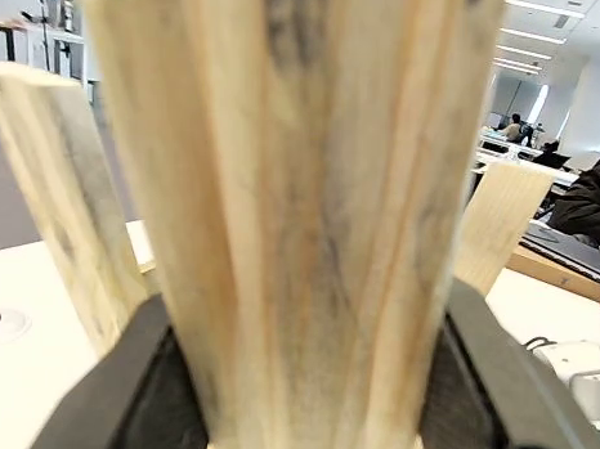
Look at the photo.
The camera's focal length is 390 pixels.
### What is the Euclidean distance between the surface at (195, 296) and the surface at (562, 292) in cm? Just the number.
97.2

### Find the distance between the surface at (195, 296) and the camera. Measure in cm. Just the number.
6.0

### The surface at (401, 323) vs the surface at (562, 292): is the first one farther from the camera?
No

